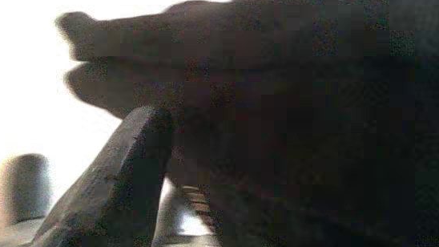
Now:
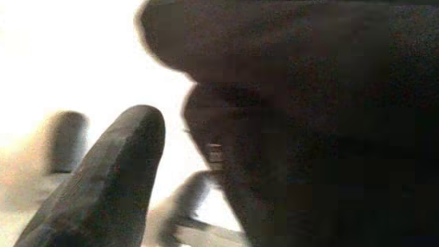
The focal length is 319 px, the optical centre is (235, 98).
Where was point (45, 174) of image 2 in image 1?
[10, 224]
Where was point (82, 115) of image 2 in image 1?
[41, 156]
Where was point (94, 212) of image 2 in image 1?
on the gripper
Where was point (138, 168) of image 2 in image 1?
on the gripper
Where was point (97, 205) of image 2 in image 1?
on the gripper
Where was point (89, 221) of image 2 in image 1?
on the gripper
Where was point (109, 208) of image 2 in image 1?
on the gripper
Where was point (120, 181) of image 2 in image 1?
on the gripper
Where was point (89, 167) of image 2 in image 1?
on the gripper
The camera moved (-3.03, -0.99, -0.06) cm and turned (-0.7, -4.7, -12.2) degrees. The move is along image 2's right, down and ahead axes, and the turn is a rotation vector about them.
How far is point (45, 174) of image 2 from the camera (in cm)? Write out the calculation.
Match in image 1: (10, 224)
Lens distortion: small
With the camera's turn undone = (10, 224) rotated by (0.7, 4.7, 12.2) degrees = (28, 168)
Disparity in x = 28 - 45 = -17 px
Pixels from centre = 28 - 235 = -207 px
Depth = (focal length * move right - pixels from centre * move ahead) / disparity = (319 * (-3.03) - (-207) * (-0.06)) / (-17) = (-966.57 - 12.42) / (-17) = -978.99 / (-17) = 57.6 cm
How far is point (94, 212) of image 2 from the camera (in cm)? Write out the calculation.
Match in image 1: it moves with the camera, so can't triangulate
Depth: about 6.0 cm
